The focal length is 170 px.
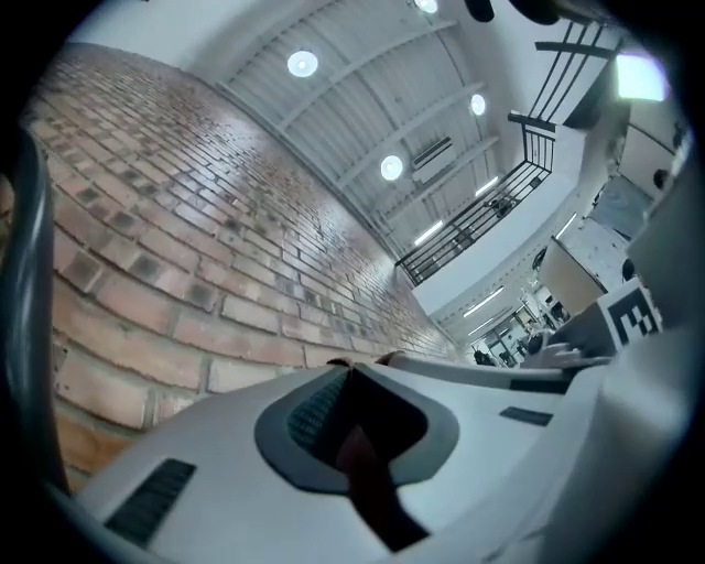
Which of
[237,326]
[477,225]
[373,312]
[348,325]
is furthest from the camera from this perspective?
[477,225]

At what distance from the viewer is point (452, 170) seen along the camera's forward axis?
4152mm

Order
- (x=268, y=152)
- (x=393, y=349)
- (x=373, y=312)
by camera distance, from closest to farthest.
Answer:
(x=393, y=349), (x=373, y=312), (x=268, y=152)

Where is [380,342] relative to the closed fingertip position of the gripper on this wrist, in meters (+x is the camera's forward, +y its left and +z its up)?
(0.550, -0.113, -0.207)

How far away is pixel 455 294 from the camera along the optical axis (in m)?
2.704

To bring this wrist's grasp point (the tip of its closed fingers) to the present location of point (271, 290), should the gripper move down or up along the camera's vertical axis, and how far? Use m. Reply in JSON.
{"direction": "up", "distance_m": 0.028}

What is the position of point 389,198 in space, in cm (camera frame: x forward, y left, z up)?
(474.3, -116.1, 247.5)

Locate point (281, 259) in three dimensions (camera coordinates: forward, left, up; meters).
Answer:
(0.476, 0.210, 0.060)

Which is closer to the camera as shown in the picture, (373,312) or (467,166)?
(373,312)

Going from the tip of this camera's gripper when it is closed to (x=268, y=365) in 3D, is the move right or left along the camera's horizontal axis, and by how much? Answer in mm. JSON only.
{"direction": "left", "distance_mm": 153}

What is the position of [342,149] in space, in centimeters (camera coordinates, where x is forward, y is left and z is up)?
(345.9, 23.1, 319.0)

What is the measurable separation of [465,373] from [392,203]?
5535 mm

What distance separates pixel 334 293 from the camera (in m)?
0.610

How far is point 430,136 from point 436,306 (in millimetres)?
4627

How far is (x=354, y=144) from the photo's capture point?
11.319 ft

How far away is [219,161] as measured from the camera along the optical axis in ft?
1.575

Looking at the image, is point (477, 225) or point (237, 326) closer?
point (237, 326)

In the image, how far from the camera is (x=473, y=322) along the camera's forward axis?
5.273m

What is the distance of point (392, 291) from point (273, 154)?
1763mm

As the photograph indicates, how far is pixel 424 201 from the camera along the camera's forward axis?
4891mm

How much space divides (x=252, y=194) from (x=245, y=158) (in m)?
0.423

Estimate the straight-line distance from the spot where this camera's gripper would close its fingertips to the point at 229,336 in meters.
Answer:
0.242

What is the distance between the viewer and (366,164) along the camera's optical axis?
12.505ft

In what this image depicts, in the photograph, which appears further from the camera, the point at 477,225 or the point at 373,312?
the point at 477,225

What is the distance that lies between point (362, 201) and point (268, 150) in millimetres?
3670

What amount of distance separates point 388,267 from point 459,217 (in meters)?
2.487

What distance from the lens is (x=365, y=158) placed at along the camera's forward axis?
3.704 meters
